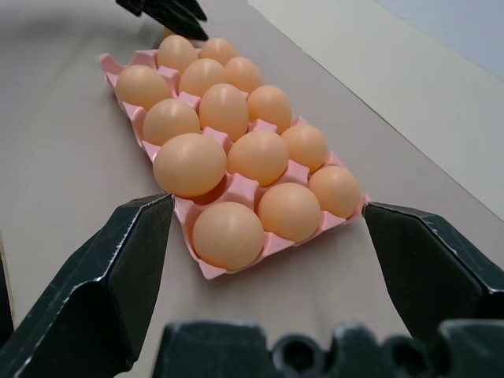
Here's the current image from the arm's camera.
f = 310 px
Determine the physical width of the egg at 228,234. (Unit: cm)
4.0 cm
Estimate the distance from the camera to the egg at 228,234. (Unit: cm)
16.9 cm
